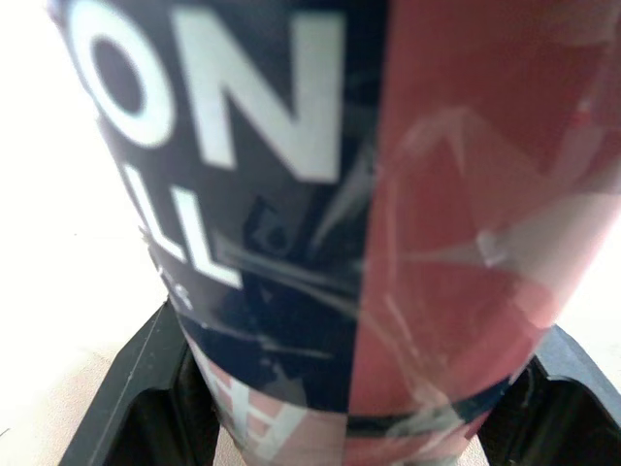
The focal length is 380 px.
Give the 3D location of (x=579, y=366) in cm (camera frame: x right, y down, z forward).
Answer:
(4.4, 2.2, 6.1)

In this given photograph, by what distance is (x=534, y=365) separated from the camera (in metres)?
0.061

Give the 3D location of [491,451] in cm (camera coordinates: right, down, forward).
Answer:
(3.3, 4.1, 7.0)

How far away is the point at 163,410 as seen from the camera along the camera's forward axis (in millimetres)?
61

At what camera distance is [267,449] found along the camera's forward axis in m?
0.064

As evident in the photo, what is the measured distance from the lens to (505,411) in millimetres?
65

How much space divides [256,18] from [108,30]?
15 millimetres

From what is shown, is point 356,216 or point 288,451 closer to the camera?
point 356,216

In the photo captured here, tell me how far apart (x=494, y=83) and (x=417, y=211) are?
13mm

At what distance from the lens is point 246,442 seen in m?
0.066

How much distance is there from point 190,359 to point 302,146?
0.149 ft

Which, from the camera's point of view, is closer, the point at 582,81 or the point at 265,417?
the point at 582,81

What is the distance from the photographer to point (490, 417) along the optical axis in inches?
2.66

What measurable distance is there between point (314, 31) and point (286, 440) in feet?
0.189

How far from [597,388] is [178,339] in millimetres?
68

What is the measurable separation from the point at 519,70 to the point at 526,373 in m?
0.050

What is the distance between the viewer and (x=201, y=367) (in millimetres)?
61

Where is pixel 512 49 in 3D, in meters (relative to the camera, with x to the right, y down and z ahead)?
(0.017, -0.015, 0.032)

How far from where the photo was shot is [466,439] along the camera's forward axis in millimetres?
66

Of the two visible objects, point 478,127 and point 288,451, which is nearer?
point 478,127

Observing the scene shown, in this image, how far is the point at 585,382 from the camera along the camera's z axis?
0.059m
